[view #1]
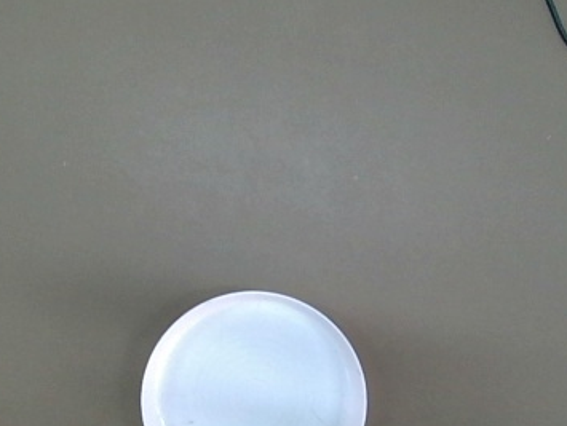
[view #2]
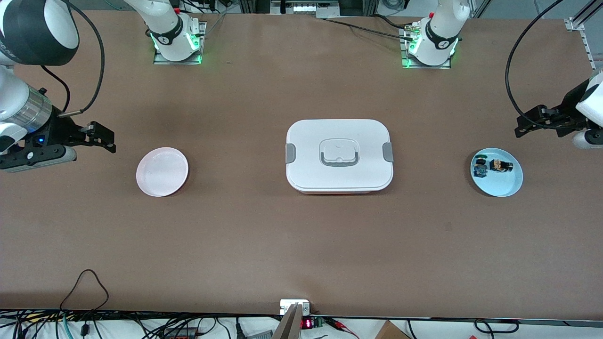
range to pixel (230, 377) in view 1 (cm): 50.6
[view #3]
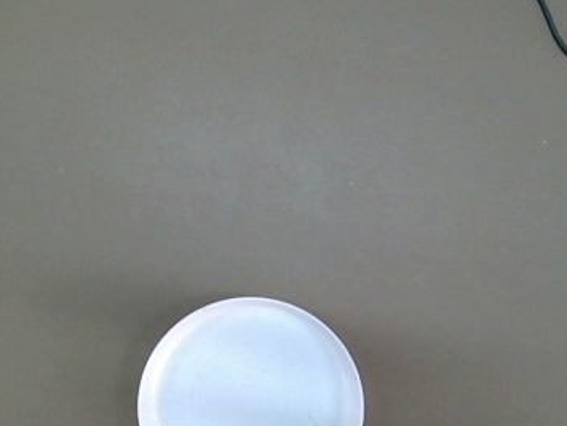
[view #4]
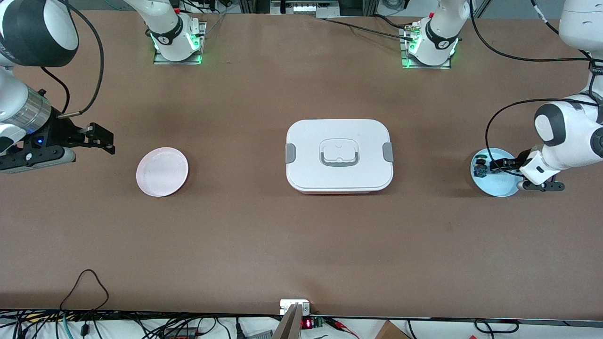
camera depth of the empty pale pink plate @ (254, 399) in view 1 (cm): 50.7
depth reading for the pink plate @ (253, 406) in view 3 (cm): 50.5
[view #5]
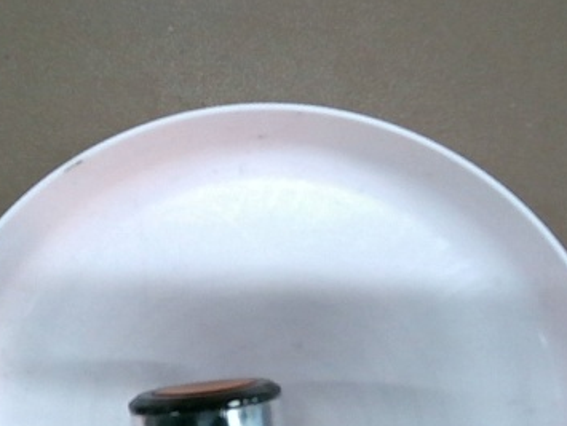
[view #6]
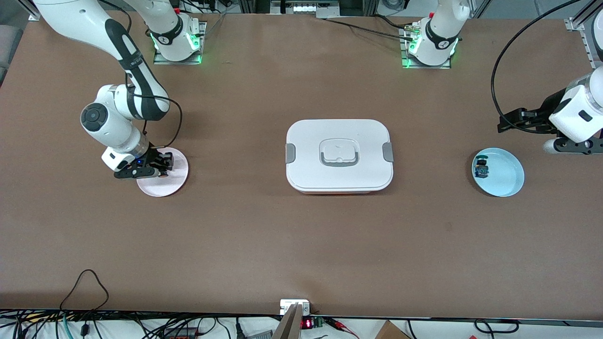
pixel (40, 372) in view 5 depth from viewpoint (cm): 16.5
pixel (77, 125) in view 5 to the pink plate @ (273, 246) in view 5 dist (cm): 6.5
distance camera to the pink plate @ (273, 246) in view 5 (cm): 16.6
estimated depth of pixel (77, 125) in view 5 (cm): 17.4
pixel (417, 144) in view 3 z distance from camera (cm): 51.5
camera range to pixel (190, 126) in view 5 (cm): 15.6
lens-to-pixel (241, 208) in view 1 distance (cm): 51.3
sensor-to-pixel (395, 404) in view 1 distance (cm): 51.1
